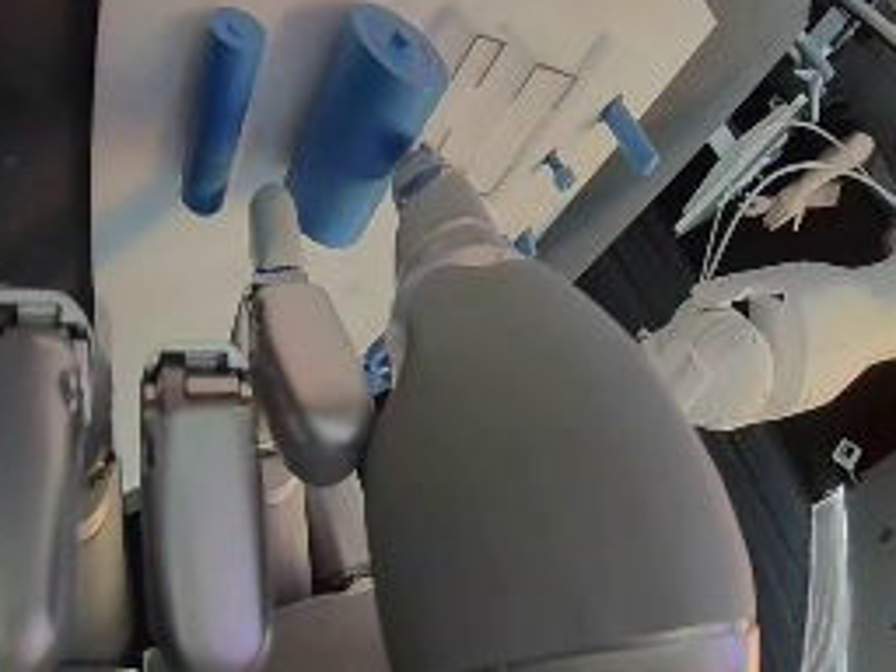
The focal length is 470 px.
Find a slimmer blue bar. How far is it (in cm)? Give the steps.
Pixel: (225, 103)
Edge pixels: (201, 215), (240, 12)
Span in the image = √((240 - 201)² + (215 - 12)²) = 207 px
Physical span ≈ 4.9 cm
Distance = focal length · physical span / span in the image = 470 · 4.9 / 207 = 11.1 cm
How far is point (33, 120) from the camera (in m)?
0.098
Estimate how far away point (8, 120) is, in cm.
9.3
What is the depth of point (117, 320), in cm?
16.8
